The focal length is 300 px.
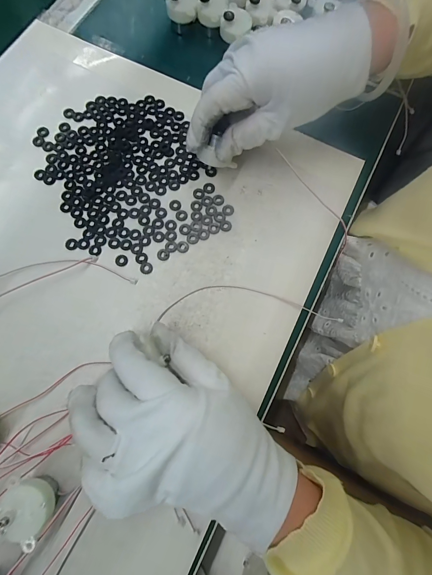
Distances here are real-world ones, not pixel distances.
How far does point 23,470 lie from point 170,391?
118 mm

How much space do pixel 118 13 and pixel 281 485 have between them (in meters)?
0.472

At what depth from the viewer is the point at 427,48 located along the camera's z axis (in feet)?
0.736

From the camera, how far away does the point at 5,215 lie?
266 millimetres

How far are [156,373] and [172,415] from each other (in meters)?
0.028

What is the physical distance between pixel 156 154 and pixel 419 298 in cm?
25.0

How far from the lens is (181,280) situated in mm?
257

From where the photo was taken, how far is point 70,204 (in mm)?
269

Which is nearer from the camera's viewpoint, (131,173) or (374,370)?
(374,370)

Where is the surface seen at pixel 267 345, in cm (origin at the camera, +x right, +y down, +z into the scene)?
(4.3, 4.8, 24.4)

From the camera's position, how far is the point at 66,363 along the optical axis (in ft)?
0.774

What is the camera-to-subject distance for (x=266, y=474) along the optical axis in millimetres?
183

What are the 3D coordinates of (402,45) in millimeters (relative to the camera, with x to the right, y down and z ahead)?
(134, -173, 213)

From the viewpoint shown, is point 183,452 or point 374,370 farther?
point 374,370

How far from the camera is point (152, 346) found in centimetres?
21.3

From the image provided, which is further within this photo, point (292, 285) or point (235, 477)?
point (292, 285)

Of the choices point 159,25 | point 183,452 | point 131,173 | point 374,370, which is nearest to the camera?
point 183,452

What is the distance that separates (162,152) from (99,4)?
0.664 feet

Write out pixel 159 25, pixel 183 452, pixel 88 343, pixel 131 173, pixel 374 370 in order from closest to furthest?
1. pixel 183 452
2. pixel 374 370
3. pixel 88 343
4. pixel 131 173
5. pixel 159 25

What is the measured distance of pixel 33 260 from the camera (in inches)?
10.01

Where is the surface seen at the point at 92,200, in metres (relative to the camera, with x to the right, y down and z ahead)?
(-0.113, -0.080, 0.271)

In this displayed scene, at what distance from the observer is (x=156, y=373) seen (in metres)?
0.191

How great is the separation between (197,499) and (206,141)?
26.2 centimetres
